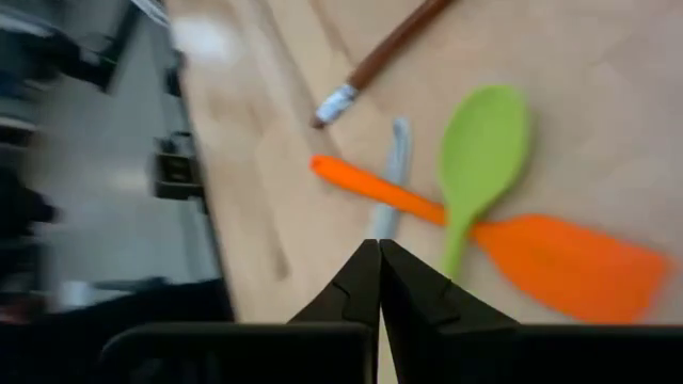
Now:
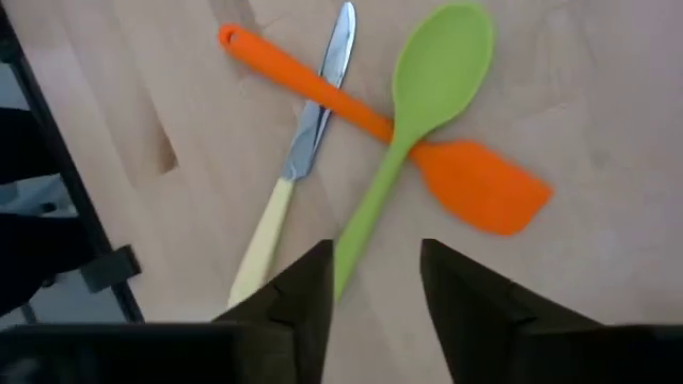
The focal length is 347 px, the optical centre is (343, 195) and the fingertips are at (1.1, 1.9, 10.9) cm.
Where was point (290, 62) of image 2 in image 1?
[359, 173]
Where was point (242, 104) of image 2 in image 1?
[331, 214]
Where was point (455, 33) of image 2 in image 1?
[486, 114]
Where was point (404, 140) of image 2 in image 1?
[460, 222]
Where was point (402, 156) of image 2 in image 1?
[460, 237]
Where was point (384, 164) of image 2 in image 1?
[445, 248]
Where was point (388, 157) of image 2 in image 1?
[448, 240]
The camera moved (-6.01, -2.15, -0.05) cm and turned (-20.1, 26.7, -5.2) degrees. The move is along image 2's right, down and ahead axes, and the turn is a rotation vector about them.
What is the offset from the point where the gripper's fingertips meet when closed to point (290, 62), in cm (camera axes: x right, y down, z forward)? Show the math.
In image 1: (359, 173)
Lens distortion: small
Without the rotation = (359, 173) rotated by (20.1, -26.7, 5.2) degrees = (188, 25)
Disparity in x = 188 − 290 = -102 px
Pixels from centre = 188 − 343 = -155 px
Depth = (focal length × move right − pixels from centre × move ahead) ÷ disparity = (347 × (-6.01) − (-155) × (-0.05)) ÷ (-102) = (-2085.47 − 7.75) ÷ (-102) = -2093.22 ÷ (-102) = 20.5 cm
Right of the camera = (x − centre x) × depth ÷ focal length = (290 − 343) × 20.5 ÷ 347 = -3.1 cm
Down from the camera = (y − centre y) × depth ÷ focal length = (62 − 195) × 20.5 ÷ 347 = -7.9 cm
Offset = (right, down, depth) − fingertips = (-3.1, -7.9, 20.5) − (1.1, 1.9, 10.9) = (-4.2, -9.8, 9.6) cm
Between the fingers? no
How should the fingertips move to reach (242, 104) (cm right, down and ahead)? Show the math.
In image 1: (331, 214)
Lens distortion: small
Without the rotation = (331, 214) rotated by (20.1, -26.7, 5.2) degrees = (151, 70)
Disparity in x = 151 − 242 = -91 px
Pixels from centre = 151 − 343 = -192 px
Depth = (focal length × move right − pixels from centre × move ahead) ÷ disparity = (347 × (-6.01) − (-192) × (-0.05)) ÷ (-91) = (-2085.47 − 9.6) ÷ (-91) = -2095.07 ÷ (-91) = 23.0 cm
Right of the camera = (x − centre x) × depth ÷ focal length = (242 − 343) × 23.0 ÷ 347 = -6.7 cm
Down from the camera = (y − centre y) × depth ÷ focal length = (104 − 195) × 23.0 ÷ 347 = -6.0 cm
Offset = (right, down, depth) − fingertips = (-6.7, -6.0, 23.0) − (1.1, 1.9, 10.9) = (-7.8, -7.9, 12.1) cm
Between the fingers? no
